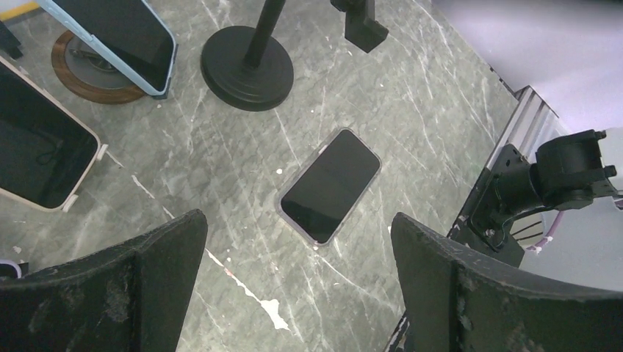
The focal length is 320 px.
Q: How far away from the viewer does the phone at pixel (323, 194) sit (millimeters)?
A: I'd say 365 millimeters.
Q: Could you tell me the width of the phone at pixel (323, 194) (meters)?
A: Probably around 0.073 meters.
